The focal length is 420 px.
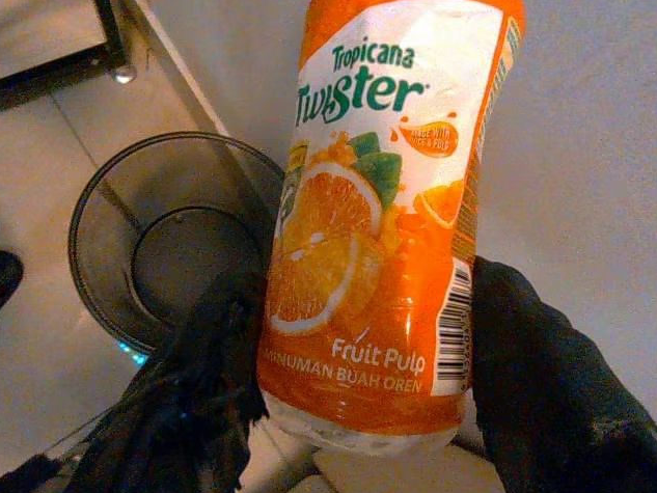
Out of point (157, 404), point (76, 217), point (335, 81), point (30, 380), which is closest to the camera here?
point (157, 404)

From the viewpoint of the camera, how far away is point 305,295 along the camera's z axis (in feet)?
0.255

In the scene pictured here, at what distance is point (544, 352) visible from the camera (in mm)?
67

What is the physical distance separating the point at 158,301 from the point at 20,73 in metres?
0.395

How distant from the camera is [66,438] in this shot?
0.574 metres

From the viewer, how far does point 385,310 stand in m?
0.073

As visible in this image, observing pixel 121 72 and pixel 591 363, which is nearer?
pixel 591 363

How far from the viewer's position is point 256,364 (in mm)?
82

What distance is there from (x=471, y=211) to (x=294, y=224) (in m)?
0.035

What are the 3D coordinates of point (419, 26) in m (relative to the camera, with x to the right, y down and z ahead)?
(0.017, -0.041, 0.078)

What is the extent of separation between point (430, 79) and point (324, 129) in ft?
0.072

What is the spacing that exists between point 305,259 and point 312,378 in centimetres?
2.1

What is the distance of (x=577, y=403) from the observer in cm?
6.0

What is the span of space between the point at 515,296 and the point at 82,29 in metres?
0.767

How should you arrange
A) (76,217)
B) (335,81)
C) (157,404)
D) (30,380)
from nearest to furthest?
1. (157,404)
2. (335,81)
3. (76,217)
4. (30,380)

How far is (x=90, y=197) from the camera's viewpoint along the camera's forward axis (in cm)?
43.2

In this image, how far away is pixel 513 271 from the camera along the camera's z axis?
8.3 centimetres

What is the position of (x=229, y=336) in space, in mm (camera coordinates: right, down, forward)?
(-17, 16, 74)

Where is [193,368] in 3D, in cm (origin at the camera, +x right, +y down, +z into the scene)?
(-2.1, 1.9, 6.4)

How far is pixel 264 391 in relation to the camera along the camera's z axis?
0.264ft

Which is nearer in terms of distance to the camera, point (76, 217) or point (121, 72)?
point (76, 217)

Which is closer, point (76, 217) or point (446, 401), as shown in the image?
point (446, 401)

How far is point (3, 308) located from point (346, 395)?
68.6 cm
